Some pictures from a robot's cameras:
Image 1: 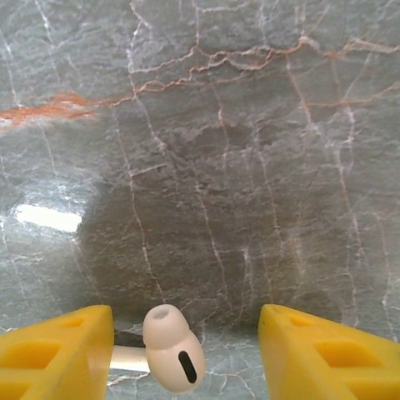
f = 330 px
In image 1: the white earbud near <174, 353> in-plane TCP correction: 0.3 centimetres left / 0.1 centimetres down
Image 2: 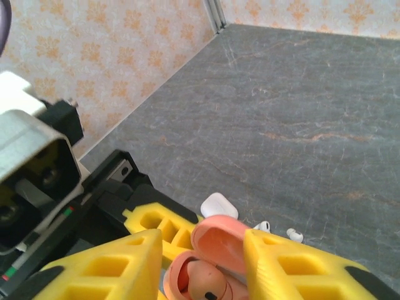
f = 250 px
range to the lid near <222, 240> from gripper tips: 1.5 centimetres
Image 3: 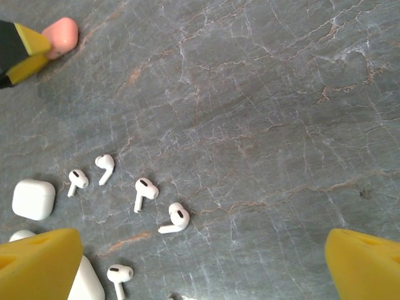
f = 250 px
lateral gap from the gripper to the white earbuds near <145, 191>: 5.3 centimetres left
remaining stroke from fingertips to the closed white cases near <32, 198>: 15.7 centimetres
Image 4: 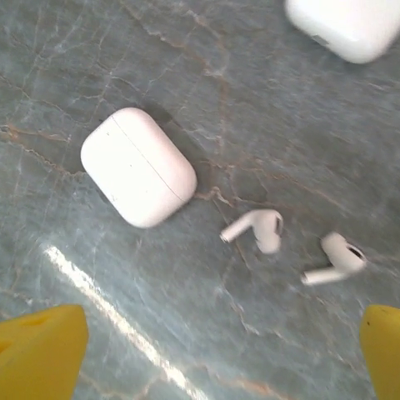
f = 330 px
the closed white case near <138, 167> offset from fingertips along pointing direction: 8.5 centimetres
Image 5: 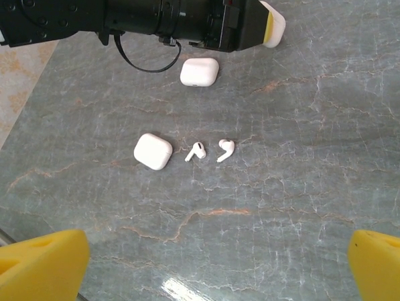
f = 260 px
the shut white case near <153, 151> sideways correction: 9.2 centimetres left
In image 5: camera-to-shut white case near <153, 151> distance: 37.5 centimetres
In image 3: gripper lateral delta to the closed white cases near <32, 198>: 19.6 centimetres left
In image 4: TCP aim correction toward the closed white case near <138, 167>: 4.2 centimetres left / 1.5 centimetres up
